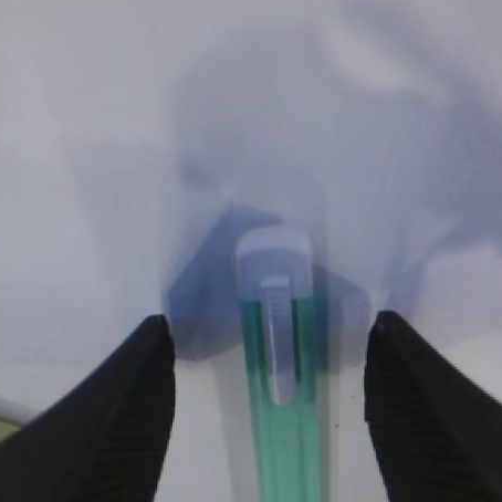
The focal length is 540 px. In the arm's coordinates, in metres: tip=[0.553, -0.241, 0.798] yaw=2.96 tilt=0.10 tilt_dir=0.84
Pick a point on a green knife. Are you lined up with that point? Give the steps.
Green knife: pixel (280, 414)
Where the gripper would land: (265, 329)
Gap right in the picture ~ 0.003 m
Gap up in the picture ~ -0.016 m
Picture right, in the arm's axes = (cos(yaw), sin(yaw)) = (cos(2.96), sin(2.96)) = (-0.984, 0.181)
Picture up, in the arm's axes = (-sin(yaw), cos(yaw)) = (-0.181, -0.984)
Move = gap right * picture right + gap up * picture up = 0.003 * (-0.984, 0.181) + (-0.016) * (-0.181, -0.984) = (0.000, 0.016) m
Goal = tip + move = (0.553, -0.241) + (0.000, 0.016) = (0.553, -0.225) m
Length of the move = sqrt(0.000**2 + 0.016**2) = 0.016 m
Lined up (within 0.02 m)? 0.016 < 0.02, so yes
